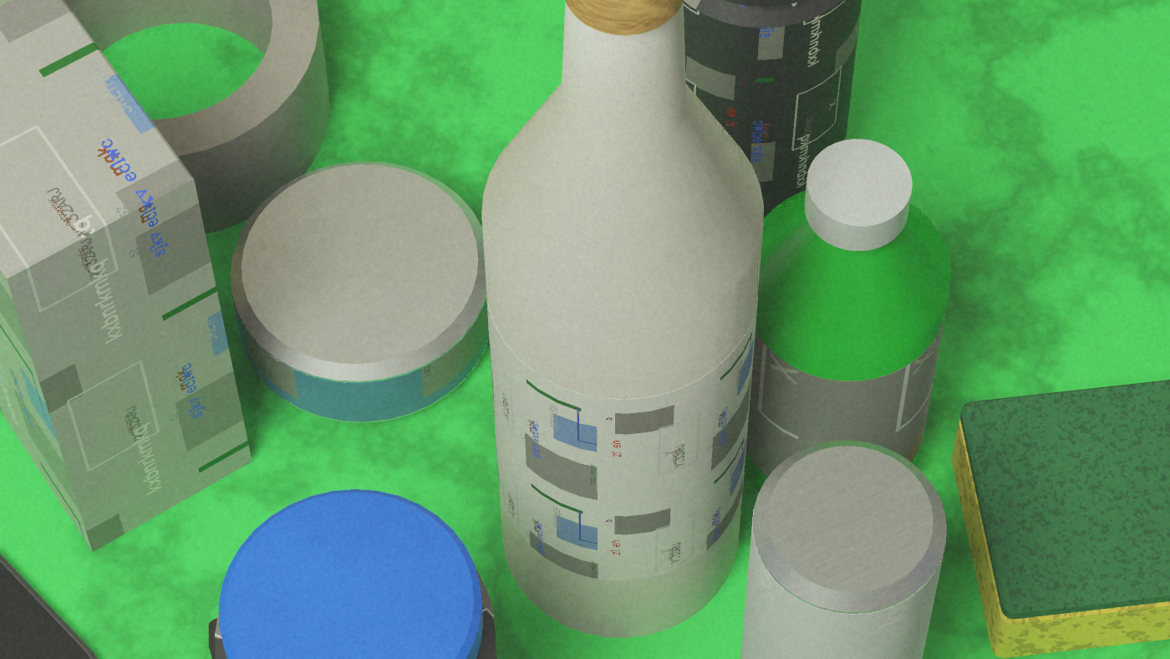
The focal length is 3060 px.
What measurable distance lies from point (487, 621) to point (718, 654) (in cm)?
15.6

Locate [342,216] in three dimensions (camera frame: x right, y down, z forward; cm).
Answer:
(-8.0, -3.7, 100.4)

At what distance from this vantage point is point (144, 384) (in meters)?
0.922

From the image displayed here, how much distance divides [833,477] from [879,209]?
0.266 feet

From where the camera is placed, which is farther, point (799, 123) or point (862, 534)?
point (799, 123)

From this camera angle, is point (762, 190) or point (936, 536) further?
point (762, 190)

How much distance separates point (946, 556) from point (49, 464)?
0.286 meters

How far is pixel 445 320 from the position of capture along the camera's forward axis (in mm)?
983

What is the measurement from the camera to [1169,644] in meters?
0.960

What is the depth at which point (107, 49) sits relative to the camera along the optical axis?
1.083 metres

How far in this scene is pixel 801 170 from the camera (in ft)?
3.272

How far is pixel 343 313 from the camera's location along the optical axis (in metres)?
0.985

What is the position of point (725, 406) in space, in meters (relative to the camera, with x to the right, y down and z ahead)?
(0.040, 0.022, 0.865)

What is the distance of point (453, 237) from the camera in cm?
99.9

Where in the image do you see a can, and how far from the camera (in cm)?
[362,291], 98.9 cm

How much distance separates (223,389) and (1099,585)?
276 mm

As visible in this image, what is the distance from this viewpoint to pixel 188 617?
38.09 inches

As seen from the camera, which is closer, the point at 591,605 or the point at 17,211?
the point at 17,211
